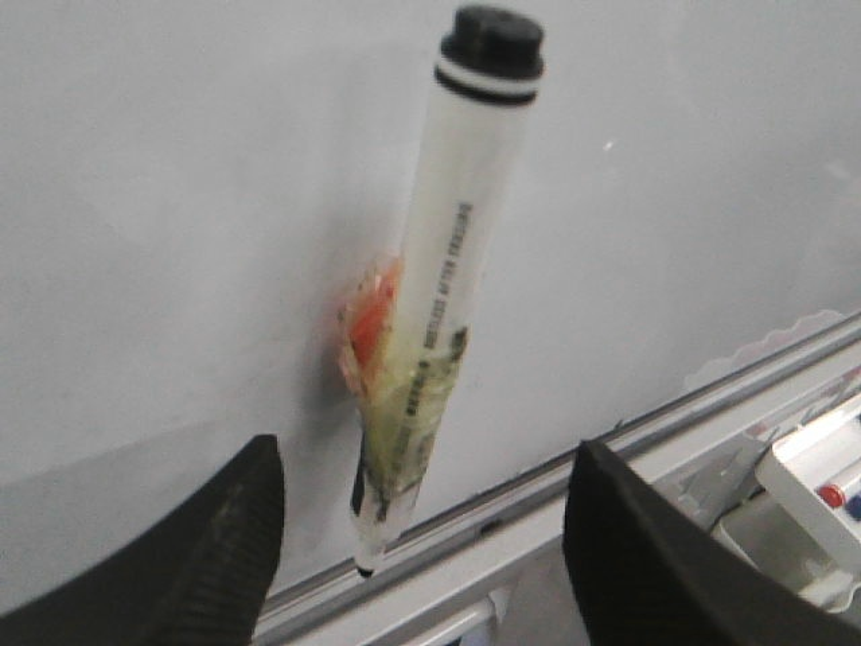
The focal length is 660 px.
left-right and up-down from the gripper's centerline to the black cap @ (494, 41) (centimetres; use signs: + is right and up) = [1, 7]
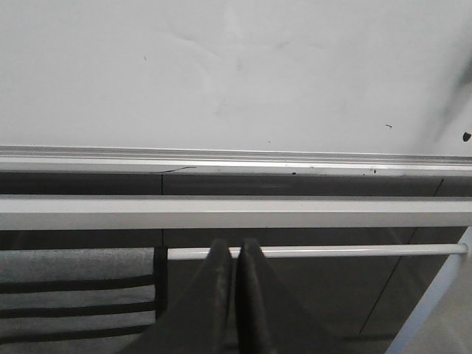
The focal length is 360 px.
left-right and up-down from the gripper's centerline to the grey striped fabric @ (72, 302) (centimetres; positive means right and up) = [-14, -16]
